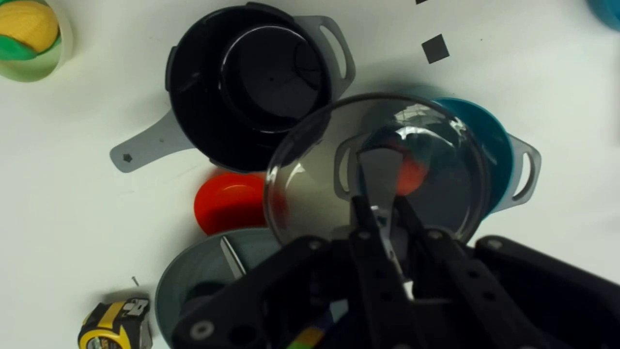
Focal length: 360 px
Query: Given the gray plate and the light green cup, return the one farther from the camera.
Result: The gray plate.
